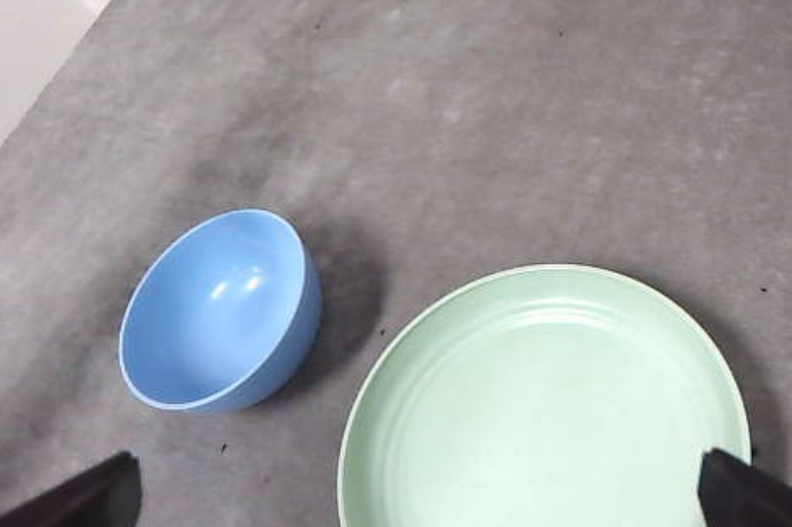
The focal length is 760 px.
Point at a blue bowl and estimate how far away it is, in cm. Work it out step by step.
Pixel: (221, 320)
Edge pixels: (122, 366), (315, 270)
Span in the image = √((315 − 122)² + (366 − 270)²) = 216 px
True span ≈ 13.3 cm
Depth = focal length × true span / span in the image = 760 × 13.3 / 216 = 46.8 cm
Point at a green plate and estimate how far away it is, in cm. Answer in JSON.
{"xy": [531, 428], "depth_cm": 38.3}
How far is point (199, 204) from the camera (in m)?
0.598
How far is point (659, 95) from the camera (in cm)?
45.7
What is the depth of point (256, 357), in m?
0.485
